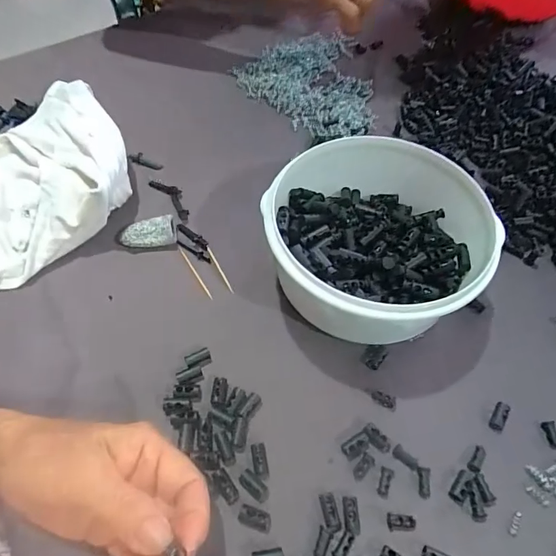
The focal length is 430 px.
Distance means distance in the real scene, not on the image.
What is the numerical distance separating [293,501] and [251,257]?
18.8 cm

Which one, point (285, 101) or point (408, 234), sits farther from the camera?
point (285, 101)

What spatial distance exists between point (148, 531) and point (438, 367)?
0.727 ft

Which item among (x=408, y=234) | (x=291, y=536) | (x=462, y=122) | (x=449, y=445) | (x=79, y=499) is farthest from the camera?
(x=462, y=122)

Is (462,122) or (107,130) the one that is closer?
(107,130)

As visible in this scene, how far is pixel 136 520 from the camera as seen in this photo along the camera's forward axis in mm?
213

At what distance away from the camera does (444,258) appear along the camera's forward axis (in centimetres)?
31.9

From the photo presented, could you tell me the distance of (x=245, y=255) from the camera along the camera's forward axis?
14.44 inches

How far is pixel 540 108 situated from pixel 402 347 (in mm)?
303

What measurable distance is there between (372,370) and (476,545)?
0.395ft

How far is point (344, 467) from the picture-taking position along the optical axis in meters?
0.281

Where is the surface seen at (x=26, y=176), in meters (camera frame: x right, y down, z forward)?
(-0.213, -0.086, 0.360)

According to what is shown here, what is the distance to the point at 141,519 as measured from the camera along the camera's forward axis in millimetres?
214

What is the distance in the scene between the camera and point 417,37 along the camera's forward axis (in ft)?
1.861

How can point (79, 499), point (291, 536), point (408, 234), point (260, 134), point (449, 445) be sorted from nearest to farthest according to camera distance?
1. point (79, 499)
2. point (291, 536)
3. point (449, 445)
4. point (408, 234)
5. point (260, 134)

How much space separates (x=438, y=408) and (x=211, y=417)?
15.9cm

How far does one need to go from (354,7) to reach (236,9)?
0.217 meters

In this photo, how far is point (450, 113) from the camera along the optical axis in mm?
455

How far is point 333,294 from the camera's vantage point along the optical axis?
26.5 cm

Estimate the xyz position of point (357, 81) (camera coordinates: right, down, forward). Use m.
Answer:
(0.094, -0.231, 0.500)

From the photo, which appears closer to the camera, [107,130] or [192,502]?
[192,502]

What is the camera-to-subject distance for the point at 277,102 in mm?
481

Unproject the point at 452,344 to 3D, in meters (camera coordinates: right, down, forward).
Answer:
(0.136, 0.052, 0.331)
